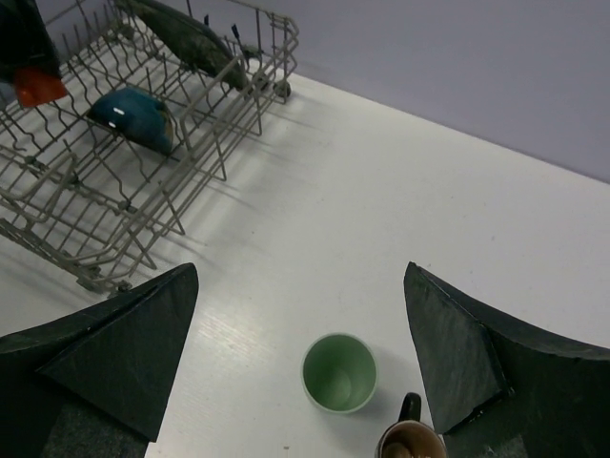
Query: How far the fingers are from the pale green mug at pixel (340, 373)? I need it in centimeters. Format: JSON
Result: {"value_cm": 36.0}
